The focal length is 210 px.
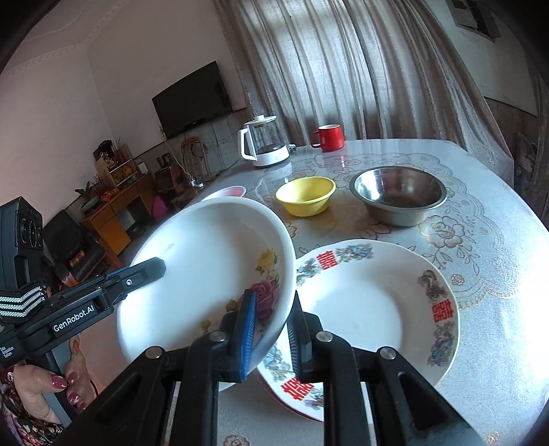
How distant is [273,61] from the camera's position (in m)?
1.355

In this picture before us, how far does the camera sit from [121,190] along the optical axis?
2329 millimetres

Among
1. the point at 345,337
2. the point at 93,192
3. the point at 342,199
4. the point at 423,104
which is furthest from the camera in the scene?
the point at 93,192

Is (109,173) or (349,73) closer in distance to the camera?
(349,73)

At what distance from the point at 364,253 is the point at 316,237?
11.4 centimetres

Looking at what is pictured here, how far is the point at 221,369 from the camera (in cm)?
6.4

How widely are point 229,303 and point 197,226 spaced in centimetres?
7.4

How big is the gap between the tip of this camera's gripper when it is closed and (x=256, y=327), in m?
0.021

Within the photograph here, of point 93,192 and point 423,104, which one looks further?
point 93,192

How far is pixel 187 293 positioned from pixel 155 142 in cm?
291.9

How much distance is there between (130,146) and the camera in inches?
95.91

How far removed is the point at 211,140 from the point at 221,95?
1.807 feet

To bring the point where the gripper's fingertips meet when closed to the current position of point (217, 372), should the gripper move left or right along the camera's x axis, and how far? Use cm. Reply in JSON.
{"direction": "left", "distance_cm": 2.0}

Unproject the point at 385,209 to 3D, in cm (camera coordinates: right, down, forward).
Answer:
(16.4, -4.2, 26.4)

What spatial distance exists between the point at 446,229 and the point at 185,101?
2.499 m

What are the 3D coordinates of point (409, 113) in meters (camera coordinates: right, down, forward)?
(1.137, -1.027, 1.209)

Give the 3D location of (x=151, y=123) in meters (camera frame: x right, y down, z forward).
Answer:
(-1.557, -1.524, 2.133)

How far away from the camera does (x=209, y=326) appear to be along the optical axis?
0.138 m

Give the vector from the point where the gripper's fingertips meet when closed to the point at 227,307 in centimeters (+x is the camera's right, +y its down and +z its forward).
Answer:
(-3.0, 1.0, 1.0)

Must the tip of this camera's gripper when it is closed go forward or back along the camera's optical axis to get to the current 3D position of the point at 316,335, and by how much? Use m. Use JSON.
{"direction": "back", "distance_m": 0.050}

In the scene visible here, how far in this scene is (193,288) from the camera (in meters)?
0.157

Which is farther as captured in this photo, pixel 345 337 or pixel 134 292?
pixel 345 337

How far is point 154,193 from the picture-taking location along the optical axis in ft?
8.894

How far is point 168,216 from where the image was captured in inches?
103.29

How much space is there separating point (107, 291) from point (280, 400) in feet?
0.465

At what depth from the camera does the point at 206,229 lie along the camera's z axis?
17.5cm

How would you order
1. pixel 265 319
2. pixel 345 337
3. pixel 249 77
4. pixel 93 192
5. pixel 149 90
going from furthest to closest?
pixel 93 192
pixel 149 90
pixel 249 77
pixel 345 337
pixel 265 319
